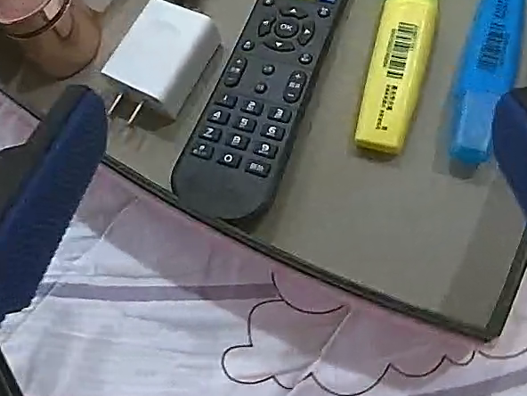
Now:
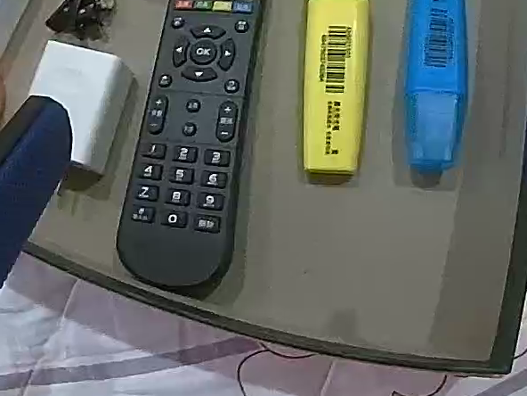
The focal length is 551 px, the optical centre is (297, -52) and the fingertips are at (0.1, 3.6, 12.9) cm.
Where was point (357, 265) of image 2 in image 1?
[385, 232]
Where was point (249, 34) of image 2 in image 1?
[329, 19]
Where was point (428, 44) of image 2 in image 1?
[483, 51]
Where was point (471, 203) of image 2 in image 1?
[499, 197]
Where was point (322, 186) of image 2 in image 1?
[368, 157]
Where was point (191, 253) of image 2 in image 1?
[238, 192]
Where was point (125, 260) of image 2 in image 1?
[177, 190]
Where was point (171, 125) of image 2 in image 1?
[245, 82]
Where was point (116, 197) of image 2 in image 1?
[181, 136]
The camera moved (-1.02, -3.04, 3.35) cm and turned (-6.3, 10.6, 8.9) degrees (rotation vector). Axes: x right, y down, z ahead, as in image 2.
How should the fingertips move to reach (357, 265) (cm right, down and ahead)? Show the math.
In image 1: (385, 232)
Lens distortion: too large to triangulate
Depth ≈ 18.5 cm
Right of the camera ≈ 2.3 cm
Down from the camera ≈ 12.1 cm
From the fingertips = (right, down, depth) - fingertips = (2.3, 12.1, 18.5) - (0.1, 3.6, 12.9) = (2.2, 8.5, 5.6) cm
Would closing now pinch that exact spot? no
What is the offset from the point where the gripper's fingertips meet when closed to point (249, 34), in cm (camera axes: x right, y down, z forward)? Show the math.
In image 1: (329, 19)
Lens distortion: small
Corrected for the turn = (329, 19) rotated by (6.3, -10.6, -8.9) degrees = (233, -40)
Disparity in y = -40 - 34 = -74 px
Pixels from centre = -40 - (-52) = 12 px
Depth = (focal length × move down - pixels from centre × move ahead) / disparity = (551 × (-3.04) - 12 × 3.35) / (-74) = (-1675.04 - 40.2) / (-74) = -1715.24 / (-74) = 23.2 cm
Right of the camera = (x - centre x) × depth / focal length = (249 - 297) × 23.2 / 551 = -2.0 cm
Down from the camera = (y - centre y) × depth / focal length = (34 - (-52)) × 23.2 / 551 = 3.6 cm
From the fingertips = (right, down, depth) - fingertips = (-2.0, 3.6, 23.2) - (0.1, 3.6, 12.9) = (-2.1, 0.0, 10.3) cm
Would closing now pinch that exact spot? no
